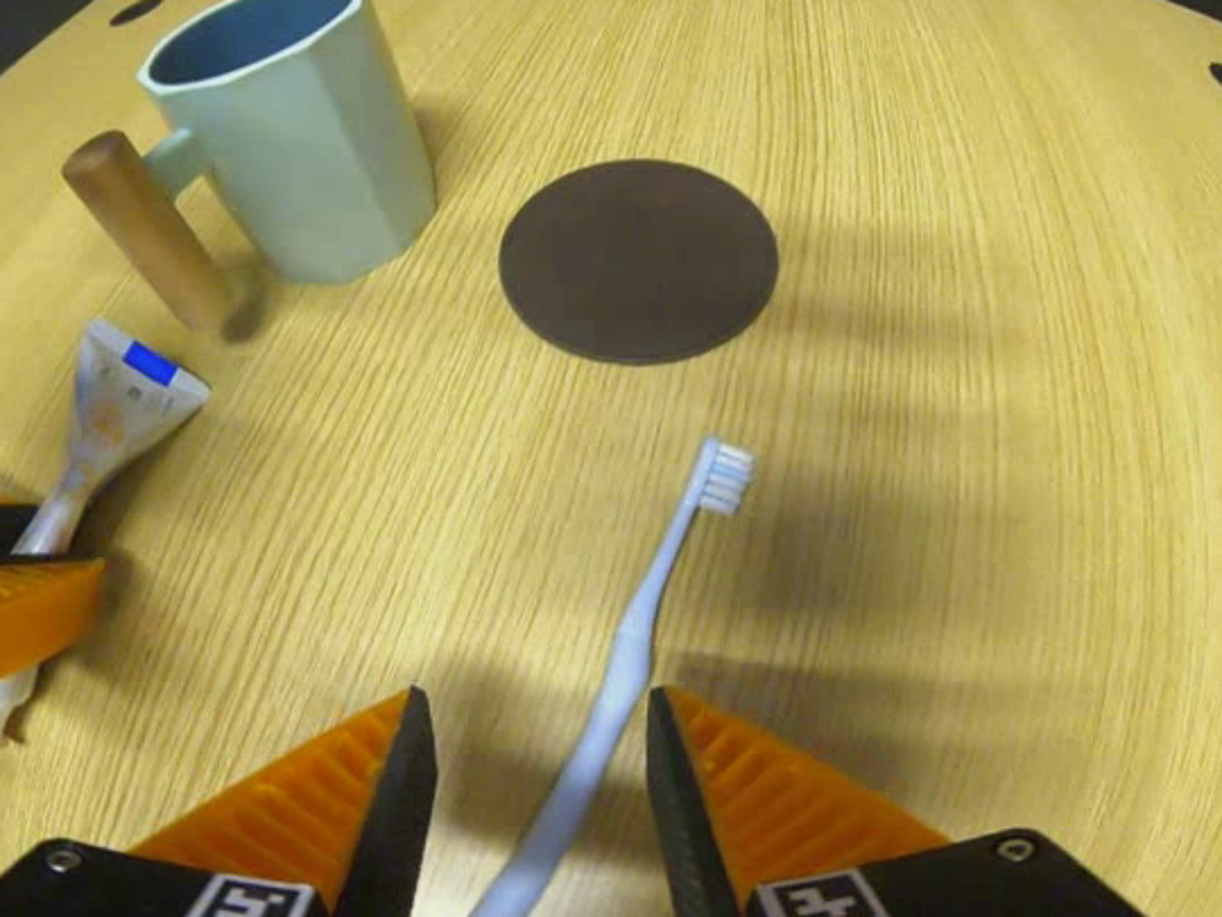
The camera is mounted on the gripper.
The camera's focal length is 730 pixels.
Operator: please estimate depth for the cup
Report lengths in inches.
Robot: Approximately 6.0 inches
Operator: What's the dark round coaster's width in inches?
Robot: Approximately 3.2 inches
